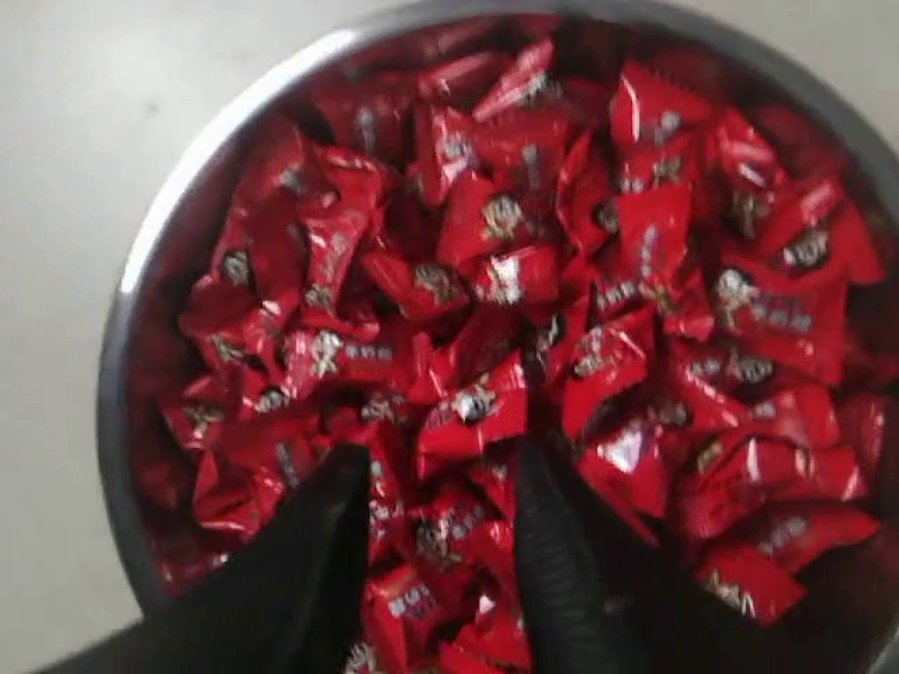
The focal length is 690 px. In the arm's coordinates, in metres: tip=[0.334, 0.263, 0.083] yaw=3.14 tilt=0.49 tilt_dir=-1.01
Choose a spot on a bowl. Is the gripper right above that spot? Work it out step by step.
Bowl: pixel (134, 323)
Where the gripper would land: (504, 445)
Error right in the picture ≈ -0.115 m
Error up in the picture ≈ 0.031 m
Picture right, in the arm's axes = (cos(yaw), sin(yaw)) = (cos(3.14), sin(3.14)) = (-1.000, 0.002)
Picture up, in the arm's axes = (-sin(yaw), cos(yaw)) = (-0.002, -1.000)
Move = error right · picture right + error up · picture up = -0.115 · (-1.000, 0.002) + 0.031 · (-0.002, -1.000) = (0.115, -0.031) m
Target = tip + move = (0.334, 0.263) + (0.115, -0.031) = (0.449, 0.232) m
Distance to move = √(0.115² + (-0.031)²) = 0.119 m
Lined up (within 0.02 m)? 0.119 ≥ 0.02, so no
